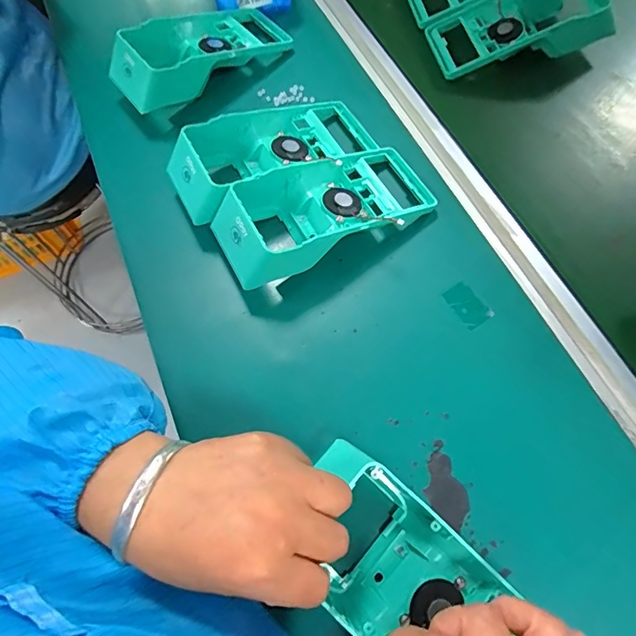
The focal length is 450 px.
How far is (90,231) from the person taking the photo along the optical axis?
1274mm

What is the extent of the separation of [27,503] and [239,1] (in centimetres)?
54.5

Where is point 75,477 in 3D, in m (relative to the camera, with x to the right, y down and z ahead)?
(-0.119, 0.078, 0.222)

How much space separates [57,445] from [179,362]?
6.08 inches

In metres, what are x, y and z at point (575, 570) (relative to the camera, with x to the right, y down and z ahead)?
(0.166, 0.163, 0.291)

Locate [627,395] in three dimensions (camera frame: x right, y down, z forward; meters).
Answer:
(0.233, 0.058, 0.341)

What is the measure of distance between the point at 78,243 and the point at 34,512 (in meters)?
1.227

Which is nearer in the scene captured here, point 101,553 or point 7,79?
point 101,553

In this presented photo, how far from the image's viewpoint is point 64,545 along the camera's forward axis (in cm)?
21.5

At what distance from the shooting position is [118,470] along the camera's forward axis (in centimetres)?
22.7

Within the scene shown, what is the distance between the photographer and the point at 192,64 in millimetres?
452

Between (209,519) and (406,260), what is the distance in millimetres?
268

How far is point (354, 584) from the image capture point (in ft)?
0.967

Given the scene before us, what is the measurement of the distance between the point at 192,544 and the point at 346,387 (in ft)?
0.575

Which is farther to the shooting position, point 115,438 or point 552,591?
point 552,591

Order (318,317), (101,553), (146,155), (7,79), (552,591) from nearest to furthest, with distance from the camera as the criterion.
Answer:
(101,553)
(552,591)
(318,317)
(146,155)
(7,79)

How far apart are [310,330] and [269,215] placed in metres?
0.118

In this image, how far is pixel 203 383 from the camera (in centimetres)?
36.7

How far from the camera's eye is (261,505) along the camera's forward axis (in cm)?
21.6

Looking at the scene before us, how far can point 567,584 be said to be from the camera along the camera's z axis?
289mm

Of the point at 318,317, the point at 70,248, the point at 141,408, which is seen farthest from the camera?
the point at 70,248

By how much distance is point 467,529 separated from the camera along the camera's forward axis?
1.013ft

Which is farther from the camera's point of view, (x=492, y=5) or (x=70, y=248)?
(x=70, y=248)
